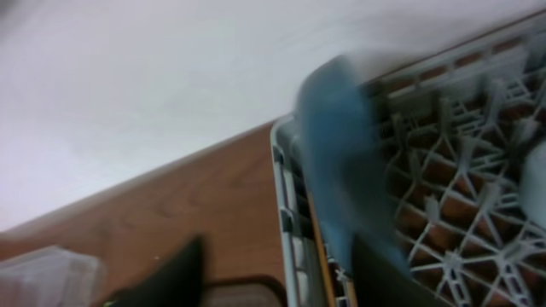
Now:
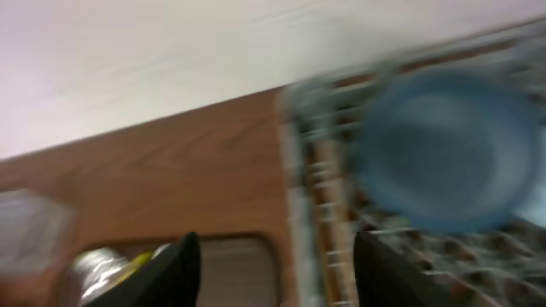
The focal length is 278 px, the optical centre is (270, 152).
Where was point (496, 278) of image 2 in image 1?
out of view
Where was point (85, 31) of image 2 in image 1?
[88, 101]
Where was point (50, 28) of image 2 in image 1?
[60, 104]
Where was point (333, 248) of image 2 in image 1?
[339, 294]
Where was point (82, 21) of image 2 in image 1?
[83, 94]
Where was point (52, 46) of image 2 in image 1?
[66, 118]
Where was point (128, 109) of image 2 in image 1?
[143, 159]
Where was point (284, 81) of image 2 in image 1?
[282, 114]
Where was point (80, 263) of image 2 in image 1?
out of view
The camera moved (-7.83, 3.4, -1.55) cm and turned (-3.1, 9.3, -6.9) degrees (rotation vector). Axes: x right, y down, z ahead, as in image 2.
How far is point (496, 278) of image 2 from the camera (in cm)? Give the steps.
In image 1: out of view, so can't triangulate
Depth by eye: about 31.4 cm
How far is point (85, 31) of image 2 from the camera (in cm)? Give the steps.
In image 1: (88, 101)
Lens distortion: small
With the camera's turn undone = (88, 101) rotated by (3.1, -9.3, 6.9) degrees = (22, 49)
Parallax in x = 22 - 85 = -63 px
Pixels from centre = 22 - 270 = -248 px
Depth = (focal length * move right - pixels from centre * move ahead) / parallax = (278 * (-7.83) - (-248) * (-1.55)) / (-63) = (-2176.74 - 384.4) / (-63) = -2561.14 / (-63) = 40.7 cm
